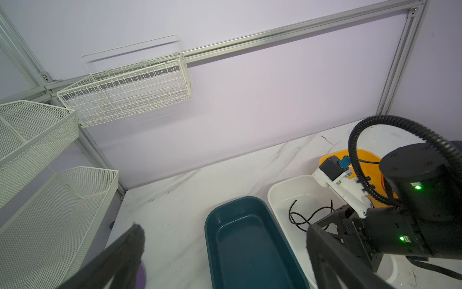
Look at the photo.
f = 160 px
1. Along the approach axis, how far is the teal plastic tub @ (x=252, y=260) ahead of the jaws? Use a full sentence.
Moving straight along its axis, the tool tip reaches the level of the teal plastic tub @ (x=252, y=260) after 15.9 cm.
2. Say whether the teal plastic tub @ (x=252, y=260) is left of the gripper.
no
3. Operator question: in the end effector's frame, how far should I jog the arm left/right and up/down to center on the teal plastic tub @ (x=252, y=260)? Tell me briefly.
Shift 6.3 cm to the right and 30.8 cm down.
